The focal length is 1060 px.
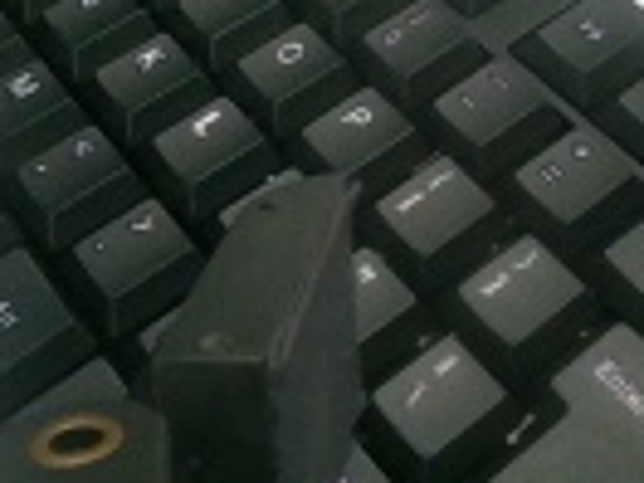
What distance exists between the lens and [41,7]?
0.195 meters

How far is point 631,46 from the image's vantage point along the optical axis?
167 millimetres

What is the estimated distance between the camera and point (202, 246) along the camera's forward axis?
165 mm

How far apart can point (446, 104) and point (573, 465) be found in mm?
61

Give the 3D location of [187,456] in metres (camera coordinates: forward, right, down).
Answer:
(0.076, -0.009, 0.015)

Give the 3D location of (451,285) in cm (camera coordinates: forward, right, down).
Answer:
(15.1, 1.9, 0.6)

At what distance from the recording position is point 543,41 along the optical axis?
0.558 feet

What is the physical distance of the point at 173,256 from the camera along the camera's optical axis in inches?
6.26

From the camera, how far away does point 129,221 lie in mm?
163

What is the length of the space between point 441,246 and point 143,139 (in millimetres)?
54

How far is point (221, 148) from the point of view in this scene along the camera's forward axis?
0.168 meters

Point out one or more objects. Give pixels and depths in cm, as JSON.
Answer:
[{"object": "Enter key", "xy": [607, 431], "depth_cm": 13.4}]

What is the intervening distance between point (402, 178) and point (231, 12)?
4.6cm

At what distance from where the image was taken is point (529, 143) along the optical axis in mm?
162
